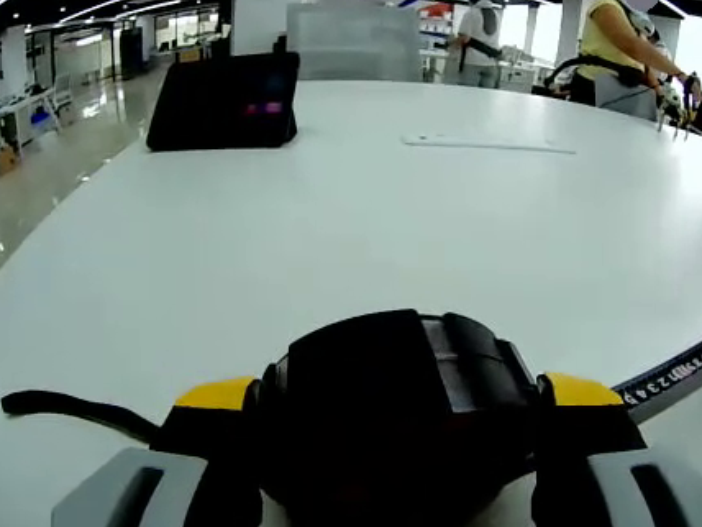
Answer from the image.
- What depth does the camera see the surface at column 663, row 256 at?
- about 24.1 cm
- Nearer to camera: the surface at column 665, row 238, or the case at column 394, row 421?
- the case at column 394, row 421
- Is the surface at column 345, row 104 at a shallower depth than the surface at column 651, row 281? Return a boolean.
- false
- How far does the surface at column 535, row 27 lie from the point of view of this shot?
- about 457.6 cm
- Check whether the distance from the camera to the surface at column 384, row 132 exceeds 30 cm. Return a boolean.
- true
- Let me know the depth of the surface at column 581, row 164.
- about 43.9 cm
